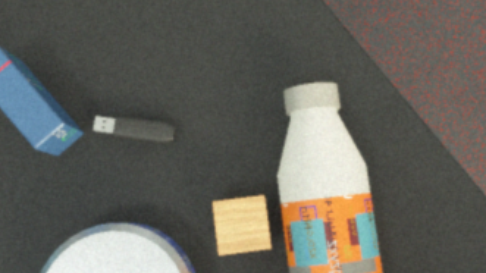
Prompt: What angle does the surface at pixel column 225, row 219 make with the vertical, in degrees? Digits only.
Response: 90

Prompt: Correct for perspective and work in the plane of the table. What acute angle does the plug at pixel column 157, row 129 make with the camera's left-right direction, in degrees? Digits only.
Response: 7

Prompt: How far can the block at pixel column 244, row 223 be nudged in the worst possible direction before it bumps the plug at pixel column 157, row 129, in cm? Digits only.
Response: 4.3

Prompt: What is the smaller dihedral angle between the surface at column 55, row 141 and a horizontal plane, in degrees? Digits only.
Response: 89

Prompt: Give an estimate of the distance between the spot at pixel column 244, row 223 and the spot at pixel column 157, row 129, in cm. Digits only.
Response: 7.4

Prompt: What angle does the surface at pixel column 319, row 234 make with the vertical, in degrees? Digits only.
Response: 71

